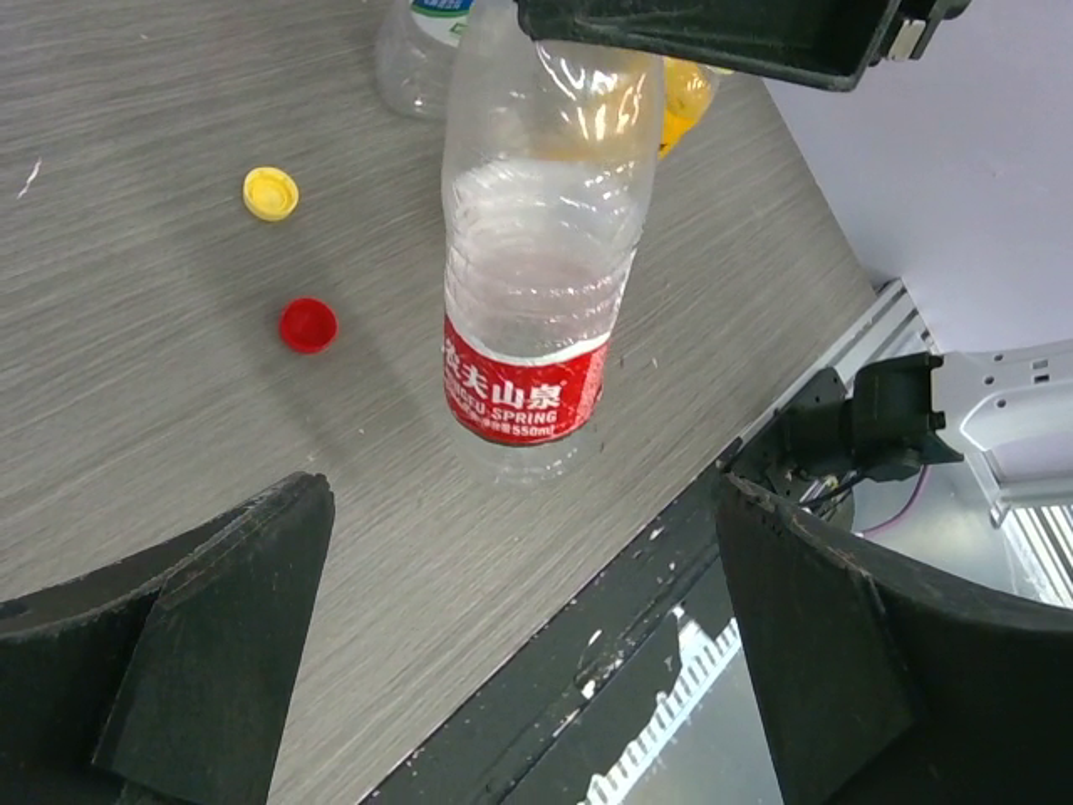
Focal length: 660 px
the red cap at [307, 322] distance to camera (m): 0.394
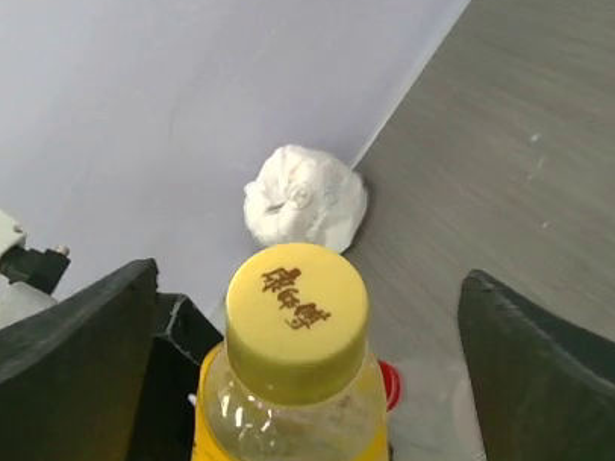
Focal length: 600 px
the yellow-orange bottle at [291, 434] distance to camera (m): 0.142
